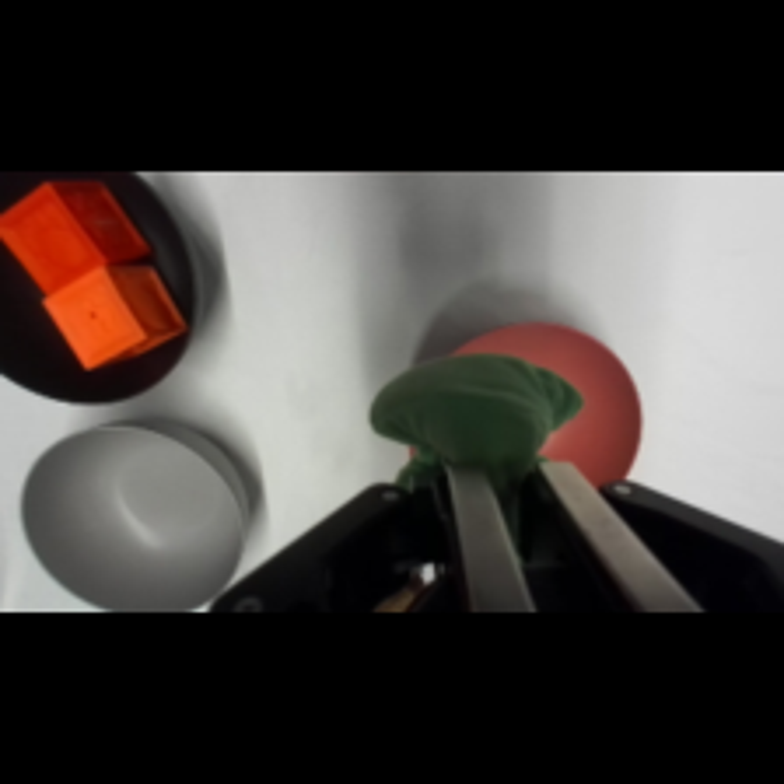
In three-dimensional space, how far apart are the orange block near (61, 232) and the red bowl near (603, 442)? 411 millimeters
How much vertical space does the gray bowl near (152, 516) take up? 54 millimeters
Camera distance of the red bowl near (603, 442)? 333 millimeters
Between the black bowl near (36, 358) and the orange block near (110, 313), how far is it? 80 millimeters
